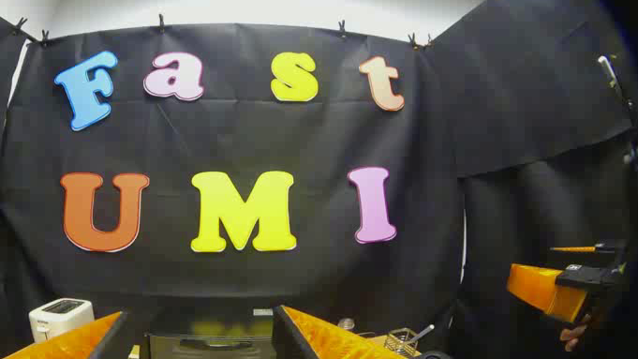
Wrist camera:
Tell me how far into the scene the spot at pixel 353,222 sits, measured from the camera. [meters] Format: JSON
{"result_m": 0.99}
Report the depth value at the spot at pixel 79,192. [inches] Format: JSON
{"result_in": 28}
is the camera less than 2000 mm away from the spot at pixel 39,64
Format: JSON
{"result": true}
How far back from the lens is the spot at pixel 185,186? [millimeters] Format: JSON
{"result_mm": 873}
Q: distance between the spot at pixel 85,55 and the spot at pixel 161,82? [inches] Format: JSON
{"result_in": 14}
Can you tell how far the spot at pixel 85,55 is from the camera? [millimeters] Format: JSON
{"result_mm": 800}
